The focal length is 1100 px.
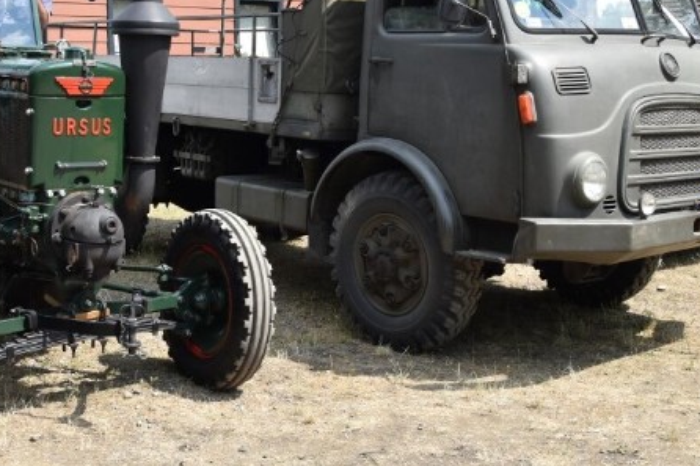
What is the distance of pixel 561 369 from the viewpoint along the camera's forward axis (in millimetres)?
6185

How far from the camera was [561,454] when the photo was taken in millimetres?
4743

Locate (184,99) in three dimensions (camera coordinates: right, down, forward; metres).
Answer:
(-1.30, -1.05, 8.59)

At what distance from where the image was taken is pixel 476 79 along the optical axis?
5958mm

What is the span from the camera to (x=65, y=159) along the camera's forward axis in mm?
4961

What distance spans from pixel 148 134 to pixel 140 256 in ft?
14.2

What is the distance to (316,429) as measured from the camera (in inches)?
199

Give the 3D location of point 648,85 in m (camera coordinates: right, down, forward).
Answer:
(1.65, -0.81, 5.98)

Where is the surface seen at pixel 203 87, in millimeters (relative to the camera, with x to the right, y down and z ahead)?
(-1123, -1117, 8336)

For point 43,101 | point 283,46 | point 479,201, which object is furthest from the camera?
point 283,46

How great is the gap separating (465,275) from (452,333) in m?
0.36

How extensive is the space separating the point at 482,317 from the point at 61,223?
339 centimetres

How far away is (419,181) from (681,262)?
14.3 feet

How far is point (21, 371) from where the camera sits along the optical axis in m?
5.78

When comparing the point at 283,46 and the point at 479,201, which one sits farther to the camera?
the point at 283,46

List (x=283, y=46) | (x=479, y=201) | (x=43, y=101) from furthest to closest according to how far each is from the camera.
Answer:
(x=283, y=46) > (x=479, y=201) > (x=43, y=101)

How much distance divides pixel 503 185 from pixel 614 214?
0.61 m

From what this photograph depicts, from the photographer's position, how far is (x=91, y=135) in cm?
503

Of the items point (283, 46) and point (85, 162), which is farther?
point (283, 46)

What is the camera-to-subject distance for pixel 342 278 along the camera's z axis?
672 centimetres

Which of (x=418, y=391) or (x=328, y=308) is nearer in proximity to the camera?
(x=418, y=391)

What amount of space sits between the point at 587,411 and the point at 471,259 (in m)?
1.10

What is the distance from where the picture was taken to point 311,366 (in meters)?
6.07
